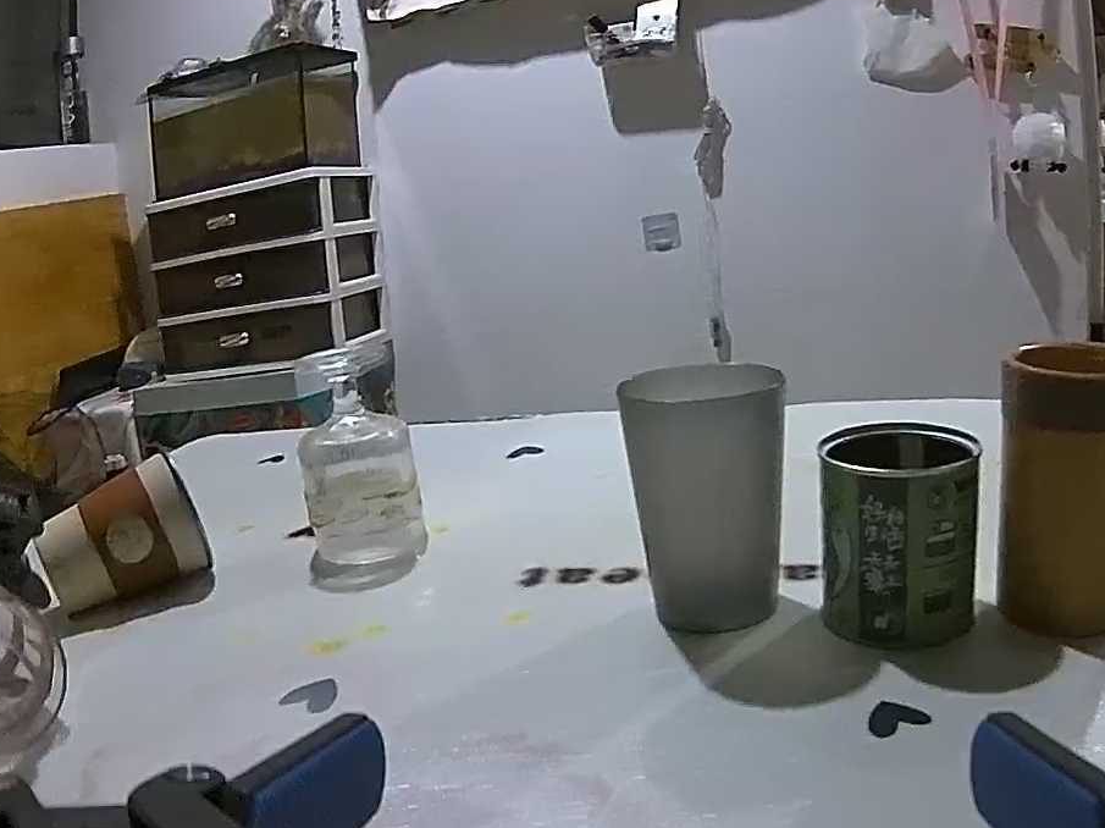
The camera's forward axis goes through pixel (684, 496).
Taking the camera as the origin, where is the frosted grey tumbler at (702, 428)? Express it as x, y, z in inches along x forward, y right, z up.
(15.0, 0.3, 1.1)
